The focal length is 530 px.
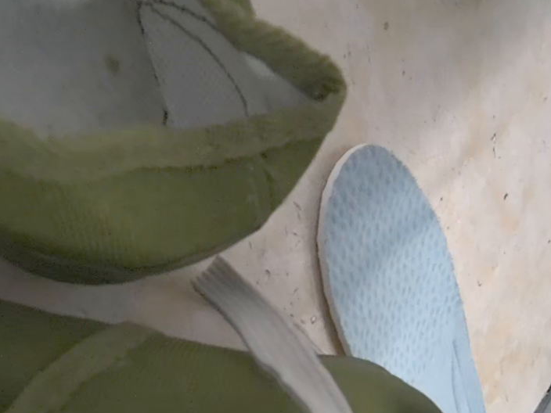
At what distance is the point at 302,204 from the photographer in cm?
19.7

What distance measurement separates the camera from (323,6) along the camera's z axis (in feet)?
0.67

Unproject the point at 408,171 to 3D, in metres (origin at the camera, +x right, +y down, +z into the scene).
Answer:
(0.055, -0.012, 0.246)

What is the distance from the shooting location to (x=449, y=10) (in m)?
0.27

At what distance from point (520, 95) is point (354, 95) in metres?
0.16

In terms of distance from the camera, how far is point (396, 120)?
0.792 ft

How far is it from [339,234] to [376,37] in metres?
0.07

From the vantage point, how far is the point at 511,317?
35.3cm

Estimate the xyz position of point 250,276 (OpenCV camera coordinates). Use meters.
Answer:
(-0.009, 0.023, 0.177)

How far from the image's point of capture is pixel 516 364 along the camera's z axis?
0.37m

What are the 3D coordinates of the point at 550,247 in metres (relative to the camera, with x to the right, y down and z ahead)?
(0.184, 0.031, 0.398)

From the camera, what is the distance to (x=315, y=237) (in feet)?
0.67

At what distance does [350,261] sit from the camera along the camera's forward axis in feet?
0.71

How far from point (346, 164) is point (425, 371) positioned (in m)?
0.11

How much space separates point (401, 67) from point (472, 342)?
0.513ft

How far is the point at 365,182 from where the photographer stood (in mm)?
223
